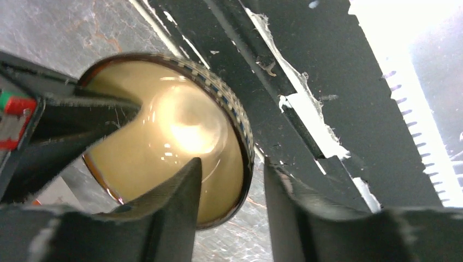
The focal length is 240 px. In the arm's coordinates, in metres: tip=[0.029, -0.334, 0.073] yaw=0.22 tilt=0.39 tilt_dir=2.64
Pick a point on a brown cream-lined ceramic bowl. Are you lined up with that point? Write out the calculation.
Brown cream-lined ceramic bowl: pixel (190, 124)
Spot straight below the gripper: (232, 161)
Error right in the picture: about -0.038 m
Error up in the picture: about 0.007 m
Picture right, in the arm's axes = (cos(yaw), sin(yaw)) = (cos(0.22), sin(0.22)) = (0.976, 0.218)
Picture up, in the arm's axes = (-sin(yaw), cos(yaw)) = (-0.218, 0.976)
Move = error right * picture right + error up * picture up = -0.038 * (0.976, 0.218) + 0.007 * (-0.218, 0.976) = (-0.039, -0.001) m
Target = tip + move = (0.029, -0.334) + (-0.039, -0.001) = (-0.010, -0.335) m
Distance to move = sqrt((-0.039)^2 + (-0.001)^2) = 0.039 m
Lined up (within 0.02 m)? 0.039 >= 0.02, so no
